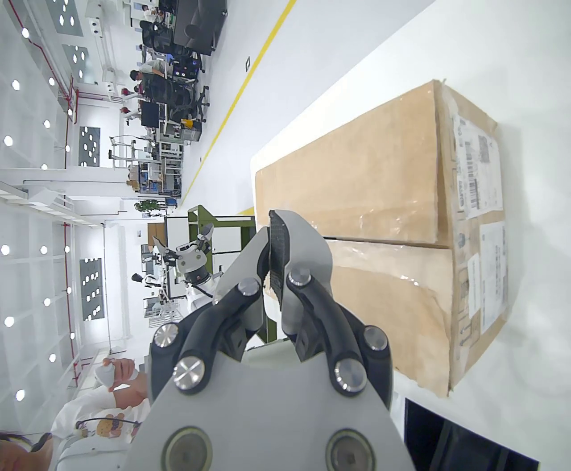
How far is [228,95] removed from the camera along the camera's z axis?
2773mm

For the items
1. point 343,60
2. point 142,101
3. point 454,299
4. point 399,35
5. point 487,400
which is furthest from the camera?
point 142,101

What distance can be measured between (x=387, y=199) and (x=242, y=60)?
2881mm

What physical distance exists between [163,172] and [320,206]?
608.4cm

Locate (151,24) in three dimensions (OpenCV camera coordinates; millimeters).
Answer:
(-1905, -3132, 3023)

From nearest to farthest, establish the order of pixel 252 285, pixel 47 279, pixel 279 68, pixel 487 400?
1. pixel 252 285
2. pixel 487 400
3. pixel 279 68
4. pixel 47 279

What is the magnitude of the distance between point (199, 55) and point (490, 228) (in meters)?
5.08

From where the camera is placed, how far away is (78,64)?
4785 millimetres

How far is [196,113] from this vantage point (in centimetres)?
404.0

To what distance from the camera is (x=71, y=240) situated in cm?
552.2

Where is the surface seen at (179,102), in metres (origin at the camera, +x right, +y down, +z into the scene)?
(-1.785, -2.295, 3.836)

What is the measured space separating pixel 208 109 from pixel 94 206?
4595 millimetres

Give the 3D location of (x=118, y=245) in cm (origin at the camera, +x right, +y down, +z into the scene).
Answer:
(-433.4, 51.8, 574.3)

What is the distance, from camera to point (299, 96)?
1518 millimetres

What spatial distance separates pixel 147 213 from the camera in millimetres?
5923

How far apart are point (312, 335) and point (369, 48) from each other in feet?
4.54

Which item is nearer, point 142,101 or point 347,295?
point 347,295

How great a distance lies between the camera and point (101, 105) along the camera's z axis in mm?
5493

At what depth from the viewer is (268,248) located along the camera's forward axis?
0.380 ft

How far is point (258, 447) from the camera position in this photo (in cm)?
4.3

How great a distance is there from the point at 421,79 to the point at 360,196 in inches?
9.46

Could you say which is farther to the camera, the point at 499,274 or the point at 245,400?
the point at 499,274
